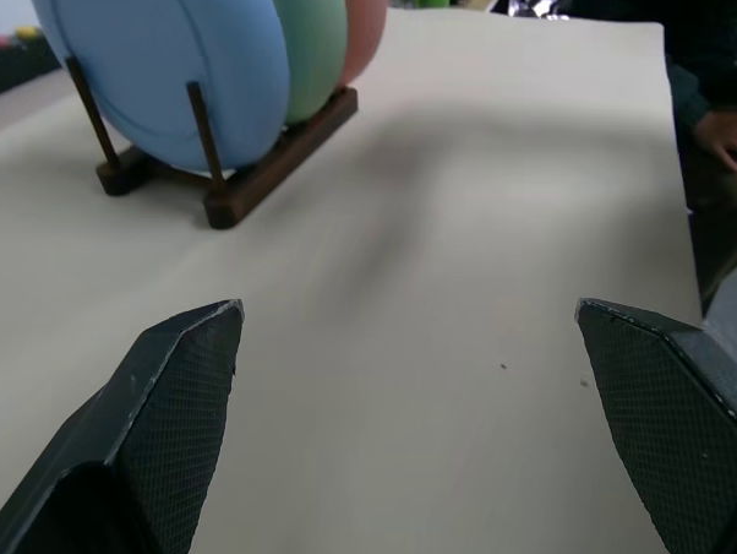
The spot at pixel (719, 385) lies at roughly 6 centimetres from the camera.
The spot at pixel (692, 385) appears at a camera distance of 7 centimetres.
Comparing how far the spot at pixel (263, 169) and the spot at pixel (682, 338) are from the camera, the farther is the spot at pixel (263, 169).
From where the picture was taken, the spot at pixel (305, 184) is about 37 centimetres away.
